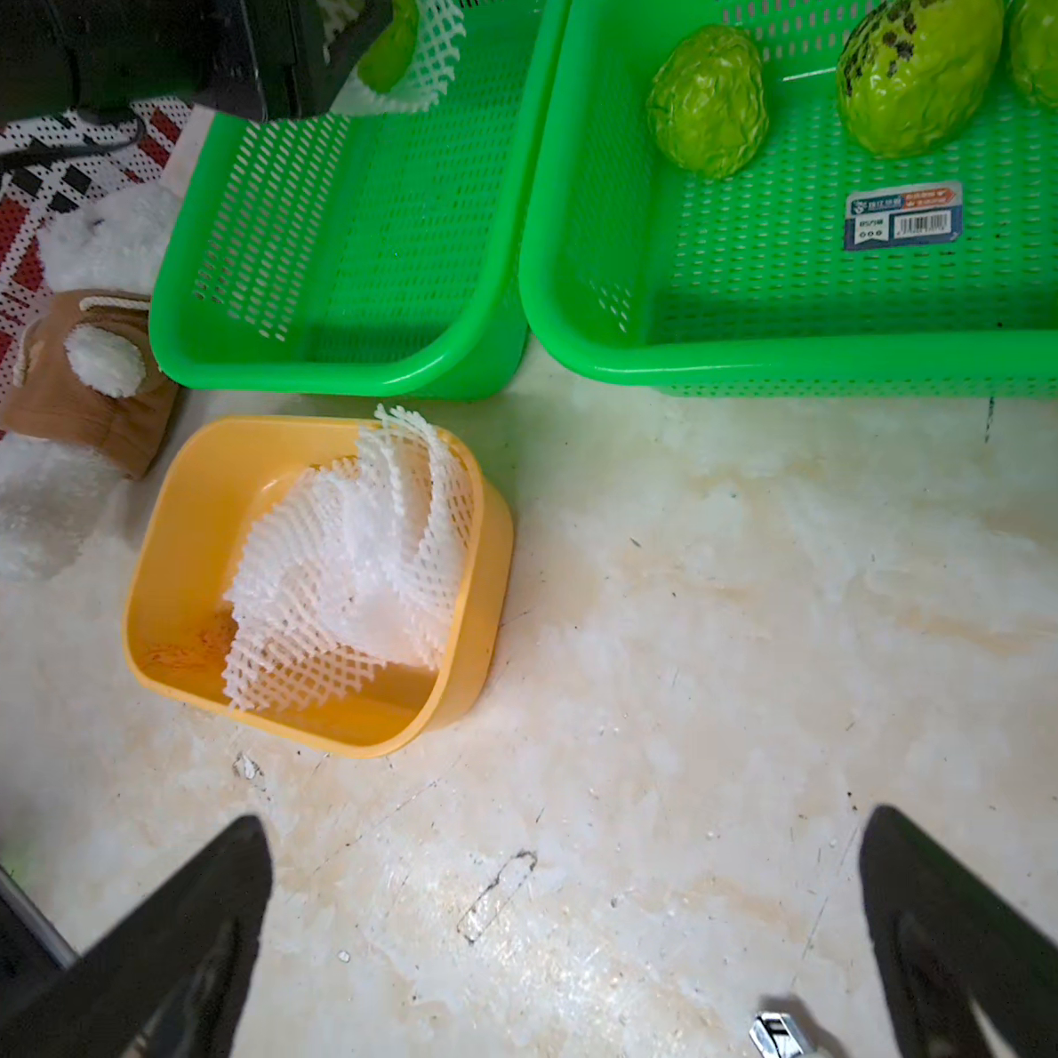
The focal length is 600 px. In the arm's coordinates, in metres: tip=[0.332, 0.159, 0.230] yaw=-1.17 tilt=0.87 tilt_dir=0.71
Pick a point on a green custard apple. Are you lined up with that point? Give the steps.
Green custard apple: at (923, 48)
Going straight down, the gripper lands at: (710, 788)
Gap right in the image ≈ 0.128 m
Gap up in the image ≈ 0.299 m
Image right, in the arm's axes = (cos(yaw), sin(yaw)) = (cos(-1.17), sin(-1.17)) = (0.390, -0.921)
Image up, in the arm's axes = (-sin(yaw), cos(yaw)) = (0.921, 0.390)
Move = gap right · image right + gap up · image up = 0.128 · (0.390, -0.921) + 0.299 · (0.921, 0.390) = (0.325, -0.001) m
Goal = tip + move = (0.332, 0.159) + (0.325, -0.001) = (0.657, 0.158) m
Distance to move = √(0.325² + (-0.001)²) = 0.325 m
Lined up (within 0.02 m)? 0.325 ≥ 0.02, so no
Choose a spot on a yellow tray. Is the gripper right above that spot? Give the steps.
Yellow tray: at (241, 463)
Going straight down, the gripper lands at: (710, 788)
Gap right in the image ≈ -0.301 m
Gap up in the image ≈ 0.189 m
Image right, in the arm's axes = (cos(yaw), sin(yaw)) = (cos(-1.17), sin(-1.17)) = (0.390, -0.921)
Image up, in the arm's axes = (-sin(yaw), cos(yaw)) = (0.921, 0.390)
Move = gap right · image right + gap up · image up = -0.301 · (0.390, -0.921) + 0.189 · (0.921, 0.390) = (0.057, 0.351) m
Goal = tip + move = (0.332, 0.159) + (0.057, 0.351) = (0.389, 0.510) m
Distance to move = √(0.057² + 0.351²) = 0.356 m
Lined up (within 0.02 m)? 0.356 ≥ 0.02, so no
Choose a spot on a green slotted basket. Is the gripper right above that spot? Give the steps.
Green slotted basket: at (692, 285)
Going straight down, the gripper lands at: (710, 788)
Gap right in the image ≈ 0.012 m (measured parallel to the ground, though from here the point appears left of the landing spot)
Gap up in the image ≈ 0.259 m
Image right, in the arm's axes = (cos(yaw), sin(yaw)) = (cos(-1.17), sin(-1.17)) = (0.390, -0.921)
Image up, in the arm's axes = (-sin(yaw), cos(yaw)) = (0.921, 0.390)
Move = gap right · image right + gap up · image up = 0.012 · (0.390, -0.921) + 0.259 · (0.921, 0.390) = (0.243, 0.090) m
Goal = tip + move = (0.332, 0.159) + (0.243, 0.090) = (0.575, 0.249) m
Distance to move = √(0.243² + 0.090²) = 0.259 m
Lined up (within 0.02 m)? 0.259 ≥ 0.02, so no
